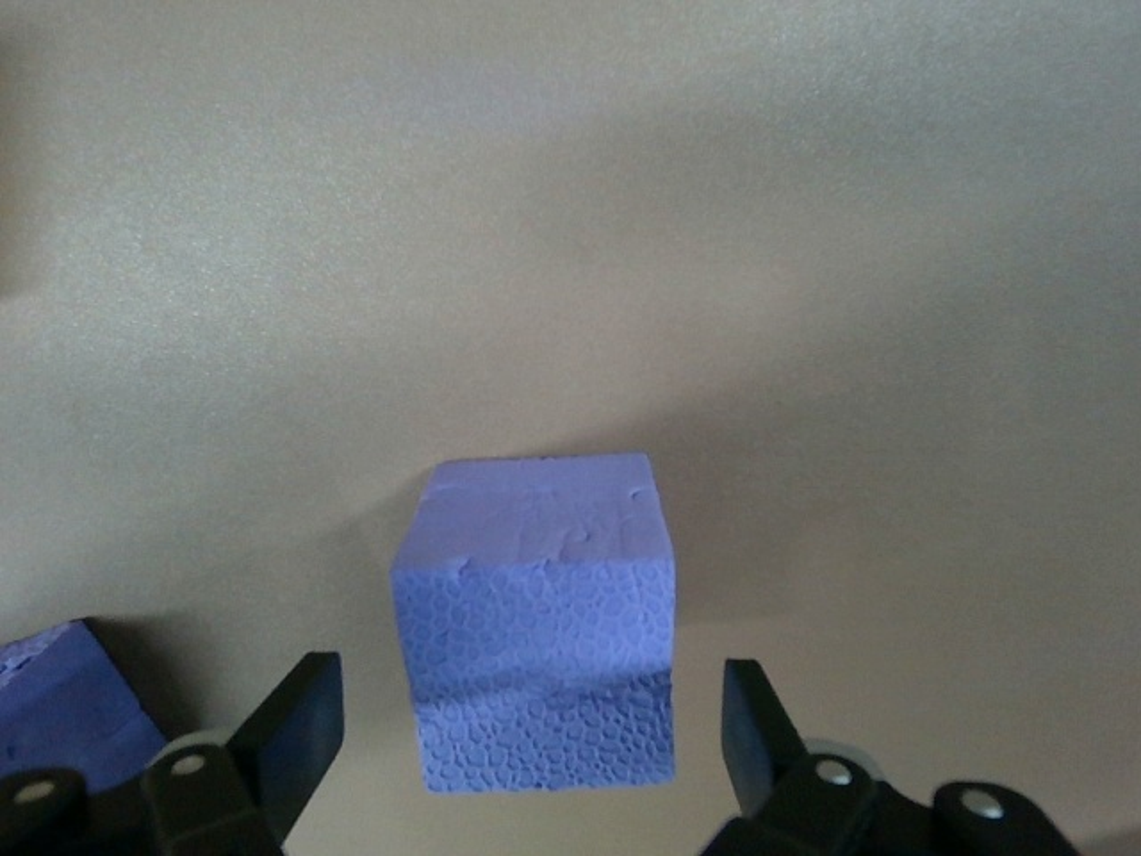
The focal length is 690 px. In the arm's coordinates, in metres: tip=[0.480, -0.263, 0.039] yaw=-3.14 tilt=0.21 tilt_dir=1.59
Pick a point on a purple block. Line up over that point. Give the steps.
Purple block: at (533, 623)
Going straight down, the gripper lands at: (532, 697)
Offset right in the image ~ 0.002 m
Offset up in the image ~ 0.029 m
Image right, in the arm's axes = (cos(yaw), sin(yaw)) = (cos(-3.14), sin(-3.14)) = (-1.000, -0.002)
Image up, in the arm's axes = (-sin(yaw), cos(yaw)) = (0.002, -1.000)
Move = offset right * image right + offset up * image up = 0.002 * (-1.000, -0.002) + 0.029 * (0.002, -1.000) = (-0.002, -0.029) m
New position = tip + move = (0.480, -0.263) + (-0.002, -0.029) = (0.478, -0.292) m
Length of the move = sqrt((-0.002)**2 + (-0.029)**2) = 0.029 m
Already lined up (within 0.02 m)? 0.029 >= 0.02, so no
